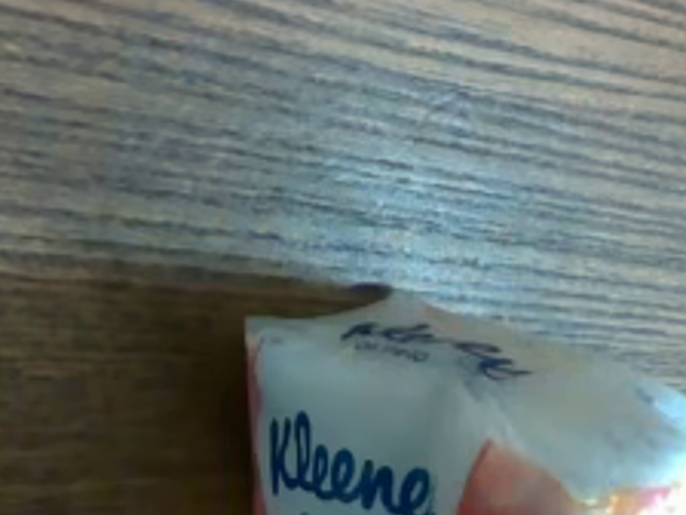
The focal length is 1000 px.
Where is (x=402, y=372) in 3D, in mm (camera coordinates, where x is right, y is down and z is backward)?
(6, 11, -90)

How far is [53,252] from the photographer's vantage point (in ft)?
0.340

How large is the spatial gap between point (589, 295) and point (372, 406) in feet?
0.223

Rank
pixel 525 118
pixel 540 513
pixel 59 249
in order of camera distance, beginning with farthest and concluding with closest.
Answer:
pixel 525 118 → pixel 59 249 → pixel 540 513

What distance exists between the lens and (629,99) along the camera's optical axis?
0.145 meters

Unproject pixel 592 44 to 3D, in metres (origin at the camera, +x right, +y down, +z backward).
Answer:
(0.035, -0.030, -0.140)

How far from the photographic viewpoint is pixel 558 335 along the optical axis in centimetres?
14.4

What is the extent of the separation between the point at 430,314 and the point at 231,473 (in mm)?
30

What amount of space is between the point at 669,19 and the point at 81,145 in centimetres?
9.0

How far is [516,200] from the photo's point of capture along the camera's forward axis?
0.447 ft

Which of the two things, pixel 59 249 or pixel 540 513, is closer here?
pixel 540 513

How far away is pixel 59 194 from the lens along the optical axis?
4.07 inches

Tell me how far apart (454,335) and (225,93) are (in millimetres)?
36

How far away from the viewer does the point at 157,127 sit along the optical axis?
0.108 metres

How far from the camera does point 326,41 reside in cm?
11.7

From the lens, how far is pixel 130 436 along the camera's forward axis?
0.111 meters

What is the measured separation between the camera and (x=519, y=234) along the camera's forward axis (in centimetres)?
13.8

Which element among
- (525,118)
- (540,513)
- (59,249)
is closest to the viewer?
(540,513)

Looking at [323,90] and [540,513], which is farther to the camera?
[323,90]

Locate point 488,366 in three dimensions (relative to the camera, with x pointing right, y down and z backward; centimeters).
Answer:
(1.4, 1.0, -9.3)

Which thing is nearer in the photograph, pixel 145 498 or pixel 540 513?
pixel 540 513

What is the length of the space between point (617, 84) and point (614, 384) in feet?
0.213

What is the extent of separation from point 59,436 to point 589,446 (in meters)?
0.057
